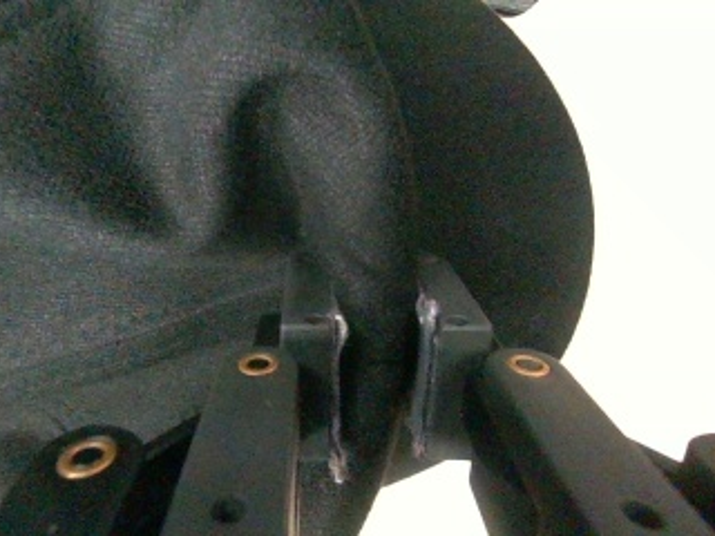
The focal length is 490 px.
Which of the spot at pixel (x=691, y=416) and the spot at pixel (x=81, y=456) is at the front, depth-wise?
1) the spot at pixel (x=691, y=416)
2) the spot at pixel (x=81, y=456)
2
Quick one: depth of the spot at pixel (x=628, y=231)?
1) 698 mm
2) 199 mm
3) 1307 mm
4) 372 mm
4
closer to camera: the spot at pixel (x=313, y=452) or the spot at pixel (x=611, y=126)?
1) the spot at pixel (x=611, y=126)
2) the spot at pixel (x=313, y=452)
2
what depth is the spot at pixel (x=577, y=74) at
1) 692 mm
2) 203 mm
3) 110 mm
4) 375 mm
4
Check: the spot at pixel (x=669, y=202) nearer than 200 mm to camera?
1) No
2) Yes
1
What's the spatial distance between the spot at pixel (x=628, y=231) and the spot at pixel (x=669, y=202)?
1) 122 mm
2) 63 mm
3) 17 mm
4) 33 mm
4
